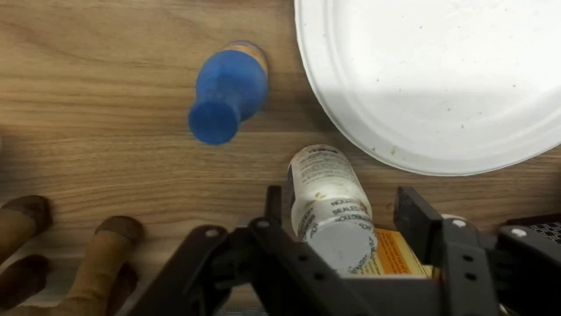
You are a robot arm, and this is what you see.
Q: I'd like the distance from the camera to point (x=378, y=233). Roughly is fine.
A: Approx. 25 centimetres
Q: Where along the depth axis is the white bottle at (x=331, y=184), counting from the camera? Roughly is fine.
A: Approx. 17 centimetres
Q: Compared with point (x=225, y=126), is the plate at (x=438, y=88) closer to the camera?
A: Nope
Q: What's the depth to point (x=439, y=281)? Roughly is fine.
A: Approx. 10 centimetres
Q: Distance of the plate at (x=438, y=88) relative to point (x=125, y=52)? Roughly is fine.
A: Approx. 20 centimetres
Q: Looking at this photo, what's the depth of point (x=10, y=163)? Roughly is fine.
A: Approx. 23 centimetres
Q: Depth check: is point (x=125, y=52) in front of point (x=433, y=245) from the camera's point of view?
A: Nope
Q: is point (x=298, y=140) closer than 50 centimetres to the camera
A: Yep
